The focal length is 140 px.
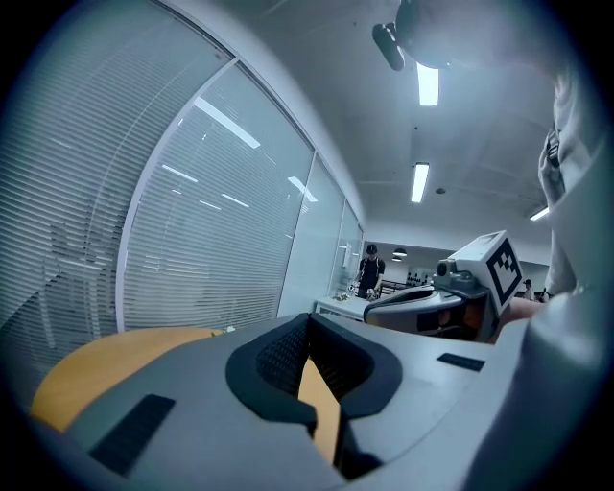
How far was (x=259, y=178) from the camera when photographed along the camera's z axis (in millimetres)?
972

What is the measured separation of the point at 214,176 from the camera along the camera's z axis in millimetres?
701

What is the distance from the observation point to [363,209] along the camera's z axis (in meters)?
3.572

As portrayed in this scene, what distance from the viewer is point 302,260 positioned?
1.550 meters

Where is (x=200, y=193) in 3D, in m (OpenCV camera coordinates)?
(-0.585, -0.279, 0.652)

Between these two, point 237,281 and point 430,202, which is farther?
point 430,202

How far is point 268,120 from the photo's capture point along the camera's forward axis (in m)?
0.927

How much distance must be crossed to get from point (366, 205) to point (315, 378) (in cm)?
414.9

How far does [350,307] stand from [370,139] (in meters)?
3.016

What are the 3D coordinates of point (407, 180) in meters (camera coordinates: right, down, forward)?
(2.468, -1.598, 3.021)

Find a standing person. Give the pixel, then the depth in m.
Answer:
(371, 268), 2.690 m

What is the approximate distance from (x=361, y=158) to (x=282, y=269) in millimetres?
3048

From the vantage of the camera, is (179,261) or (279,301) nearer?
(179,261)

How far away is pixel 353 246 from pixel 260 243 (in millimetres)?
2555

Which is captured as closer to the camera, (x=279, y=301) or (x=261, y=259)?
(x=261, y=259)

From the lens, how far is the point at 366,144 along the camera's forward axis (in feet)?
8.133

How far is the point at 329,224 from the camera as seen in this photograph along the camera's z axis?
2.043m

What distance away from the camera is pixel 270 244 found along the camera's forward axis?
44.68 inches
